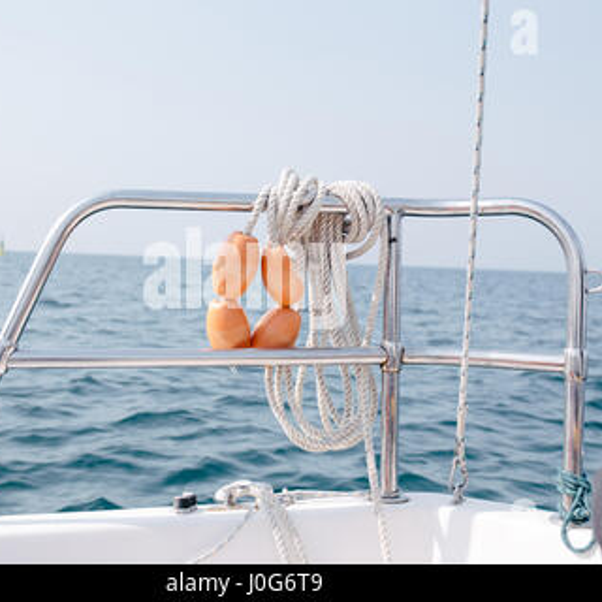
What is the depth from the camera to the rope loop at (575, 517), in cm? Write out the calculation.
Edges: (573, 473), (578, 554)
Physical span across the line of sight: about 15.1 cm
Apparent span = sqrt((578 - 573)^2 + (554 - 473)^2) = 81 px
Focal length: about 710 px
Distance = focal length * physical span / apparent span = 710 * 15.1 / 81 = 132.4 cm
